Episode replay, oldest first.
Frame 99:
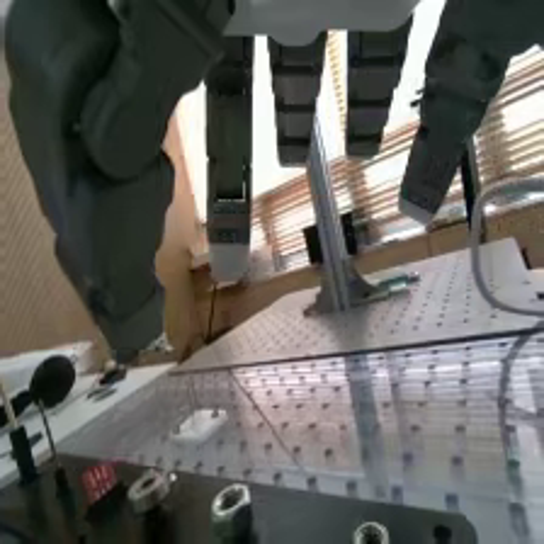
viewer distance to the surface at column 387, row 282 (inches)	20.6
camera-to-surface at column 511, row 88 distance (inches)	83.5
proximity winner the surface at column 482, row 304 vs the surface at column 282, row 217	surface at column 482, row 304
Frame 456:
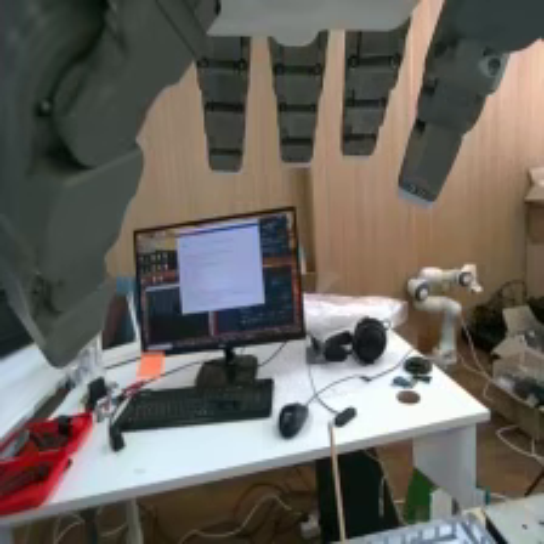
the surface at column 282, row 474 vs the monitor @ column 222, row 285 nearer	monitor @ column 222, row 285
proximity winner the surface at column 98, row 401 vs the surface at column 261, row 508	surface at column 98, row 401
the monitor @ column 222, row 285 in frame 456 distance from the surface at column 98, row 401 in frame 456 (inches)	18.2
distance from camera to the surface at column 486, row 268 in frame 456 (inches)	108.8
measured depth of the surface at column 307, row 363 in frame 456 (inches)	43.2
